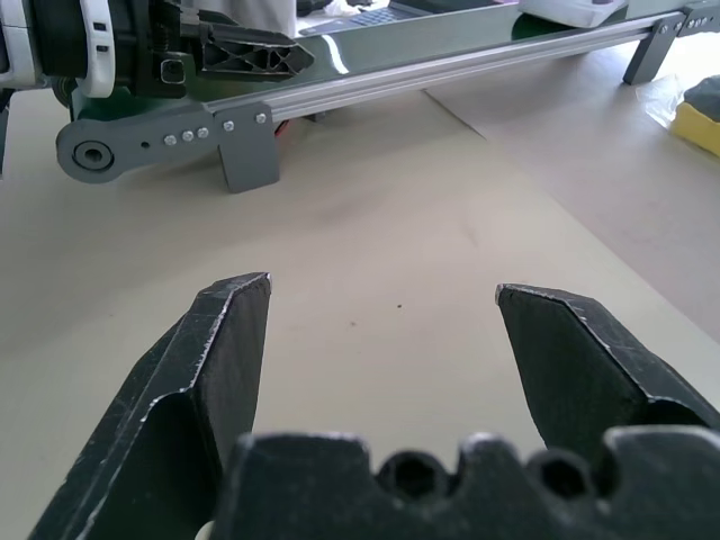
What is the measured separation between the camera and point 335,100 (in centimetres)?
32.8

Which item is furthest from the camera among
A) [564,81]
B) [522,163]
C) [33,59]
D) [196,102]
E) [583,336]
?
[564,81]

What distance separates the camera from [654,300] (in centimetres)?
27.4

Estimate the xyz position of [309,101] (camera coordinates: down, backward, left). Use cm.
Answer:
(-12.0, -32.0, 3.3)

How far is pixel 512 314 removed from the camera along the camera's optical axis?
99 mm

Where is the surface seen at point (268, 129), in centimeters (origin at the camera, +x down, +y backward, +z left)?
(-9.8, -31.4, 6.2)

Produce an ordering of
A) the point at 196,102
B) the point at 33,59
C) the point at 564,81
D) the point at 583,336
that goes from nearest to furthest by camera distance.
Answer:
the point at 583,336, the point at 33,59, the point at 196,102, the point at 564,81

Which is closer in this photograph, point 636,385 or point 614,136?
point 636,385

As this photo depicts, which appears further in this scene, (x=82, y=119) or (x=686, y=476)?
(x=82, y=119)

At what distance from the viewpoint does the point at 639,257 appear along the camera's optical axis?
302 mm

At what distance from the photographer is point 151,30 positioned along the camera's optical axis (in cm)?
22.4

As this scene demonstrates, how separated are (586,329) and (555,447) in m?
0.025

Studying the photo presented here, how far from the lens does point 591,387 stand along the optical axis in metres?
0.069

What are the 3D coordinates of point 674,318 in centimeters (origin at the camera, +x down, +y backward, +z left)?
(3.0, -26.3, -19.0)

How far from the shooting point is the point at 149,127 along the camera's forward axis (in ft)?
0.883

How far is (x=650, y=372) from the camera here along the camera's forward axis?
62mm

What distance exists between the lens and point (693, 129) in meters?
0.396

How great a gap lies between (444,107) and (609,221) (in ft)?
0.652

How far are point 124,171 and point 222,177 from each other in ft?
0.291

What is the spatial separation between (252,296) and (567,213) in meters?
0.311

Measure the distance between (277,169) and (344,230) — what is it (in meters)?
0.071

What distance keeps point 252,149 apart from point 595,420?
292mm

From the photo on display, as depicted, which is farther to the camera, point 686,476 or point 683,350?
point 683,350
